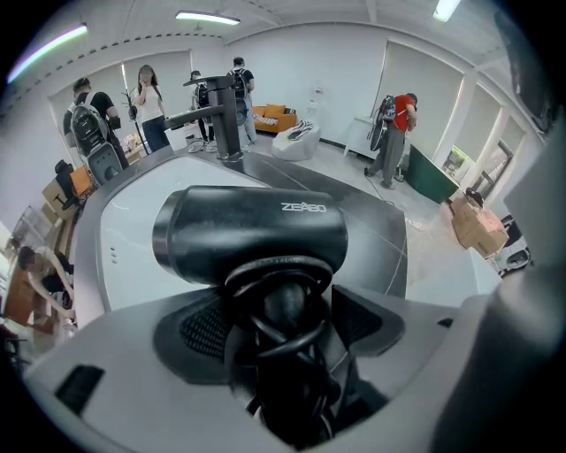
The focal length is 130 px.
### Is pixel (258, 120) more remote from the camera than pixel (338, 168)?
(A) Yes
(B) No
A

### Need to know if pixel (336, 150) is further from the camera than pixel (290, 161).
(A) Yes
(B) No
A

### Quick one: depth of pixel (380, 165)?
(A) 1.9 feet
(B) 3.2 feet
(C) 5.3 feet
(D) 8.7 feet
C

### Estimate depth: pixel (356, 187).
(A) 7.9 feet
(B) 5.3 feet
B

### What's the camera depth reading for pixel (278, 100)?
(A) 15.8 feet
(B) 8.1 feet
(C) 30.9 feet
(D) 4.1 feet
B

